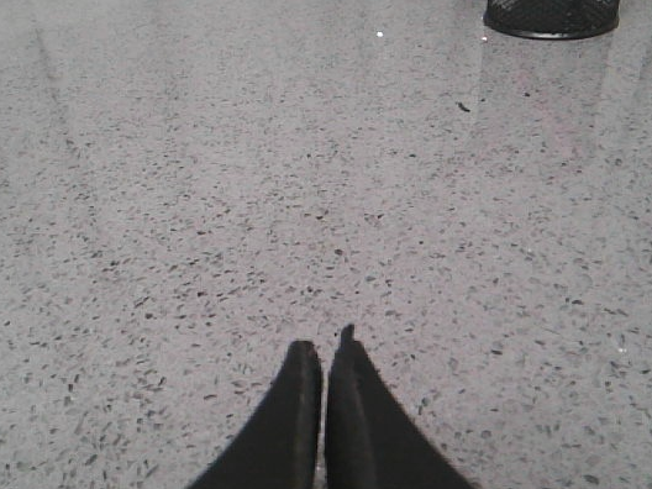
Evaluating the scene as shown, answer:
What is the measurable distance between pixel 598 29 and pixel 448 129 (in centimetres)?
14.1

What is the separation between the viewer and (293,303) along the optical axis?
196 mm

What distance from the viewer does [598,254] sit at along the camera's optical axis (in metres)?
0.204

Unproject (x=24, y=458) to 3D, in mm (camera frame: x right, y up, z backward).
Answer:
(-76, -54, -158)

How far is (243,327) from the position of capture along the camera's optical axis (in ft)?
0.618

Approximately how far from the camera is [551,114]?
286mm

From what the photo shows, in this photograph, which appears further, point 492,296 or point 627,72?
point 627,72

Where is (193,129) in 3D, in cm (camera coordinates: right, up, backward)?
(-6.6, 5.7, -29.9)

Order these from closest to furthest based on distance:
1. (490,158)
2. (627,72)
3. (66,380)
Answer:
(66,380), (490,158), (627,72)

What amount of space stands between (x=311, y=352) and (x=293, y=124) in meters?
0.205

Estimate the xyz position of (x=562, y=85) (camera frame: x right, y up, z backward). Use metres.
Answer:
(0.121, 0.081, -0.309)

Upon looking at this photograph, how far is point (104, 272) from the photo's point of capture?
0.214 meters

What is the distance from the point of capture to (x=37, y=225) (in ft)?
0.791

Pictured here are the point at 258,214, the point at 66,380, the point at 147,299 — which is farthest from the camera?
the point at 258,214

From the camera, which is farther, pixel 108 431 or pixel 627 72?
pixel 627 72

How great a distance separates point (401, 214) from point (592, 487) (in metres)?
0.114

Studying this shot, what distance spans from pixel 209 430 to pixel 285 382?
7.5 centimetres

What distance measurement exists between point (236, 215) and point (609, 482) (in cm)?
15.2

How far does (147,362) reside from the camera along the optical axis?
0.180 metres

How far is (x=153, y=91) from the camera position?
34.0 centimetres

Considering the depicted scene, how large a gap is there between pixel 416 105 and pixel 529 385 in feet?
0.575

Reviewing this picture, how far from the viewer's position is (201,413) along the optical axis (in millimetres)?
165

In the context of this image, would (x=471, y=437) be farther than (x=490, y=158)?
No
